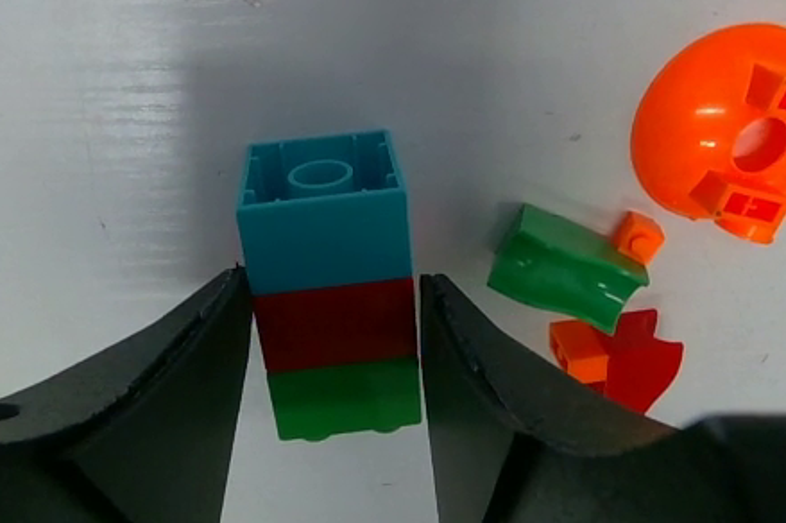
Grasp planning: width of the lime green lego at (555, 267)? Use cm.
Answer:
2.1 cm
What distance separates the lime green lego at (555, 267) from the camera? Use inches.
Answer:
6.2 in
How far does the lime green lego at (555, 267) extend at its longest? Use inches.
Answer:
1.3 in
